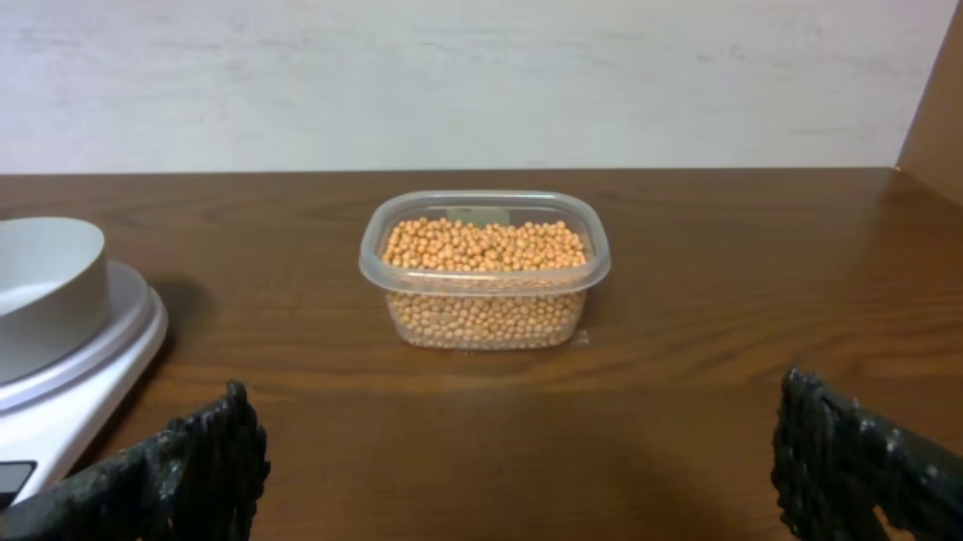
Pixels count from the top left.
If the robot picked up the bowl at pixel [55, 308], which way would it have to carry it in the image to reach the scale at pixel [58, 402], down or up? down
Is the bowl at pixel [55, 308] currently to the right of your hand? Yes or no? no
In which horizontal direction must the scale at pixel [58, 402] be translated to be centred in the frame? right
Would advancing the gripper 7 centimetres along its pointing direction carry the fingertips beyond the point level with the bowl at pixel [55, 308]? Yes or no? no
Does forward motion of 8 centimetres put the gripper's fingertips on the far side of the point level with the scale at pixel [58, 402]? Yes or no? no
